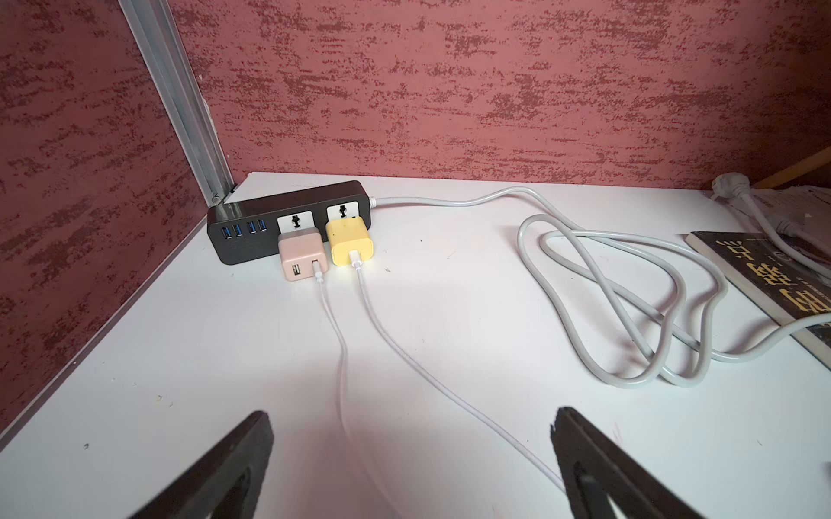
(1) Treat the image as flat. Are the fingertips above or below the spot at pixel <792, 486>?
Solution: Above.
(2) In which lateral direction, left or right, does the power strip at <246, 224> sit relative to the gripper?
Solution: Left.
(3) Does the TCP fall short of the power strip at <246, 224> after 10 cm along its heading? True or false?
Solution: True.
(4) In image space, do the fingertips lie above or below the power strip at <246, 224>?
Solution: Below.
